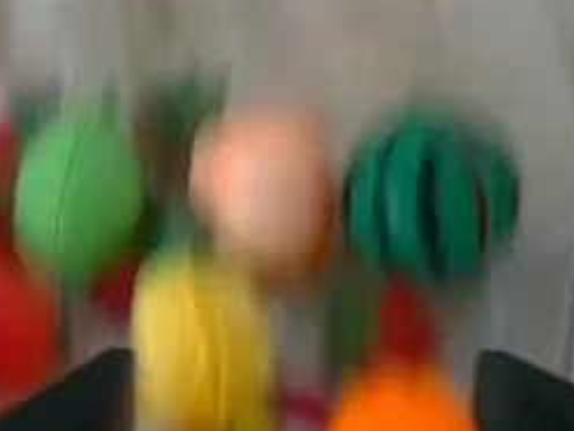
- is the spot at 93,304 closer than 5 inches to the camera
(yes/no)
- No
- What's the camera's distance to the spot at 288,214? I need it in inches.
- 10.5 inches
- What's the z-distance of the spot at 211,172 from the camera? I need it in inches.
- 10.9 inches
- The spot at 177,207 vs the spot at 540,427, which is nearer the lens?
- The spot at 540,427
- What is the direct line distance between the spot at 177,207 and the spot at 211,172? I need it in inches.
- 1.1 inches
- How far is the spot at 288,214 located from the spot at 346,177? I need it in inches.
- 1.0 inches
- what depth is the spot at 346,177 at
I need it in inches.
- 10.3 inches
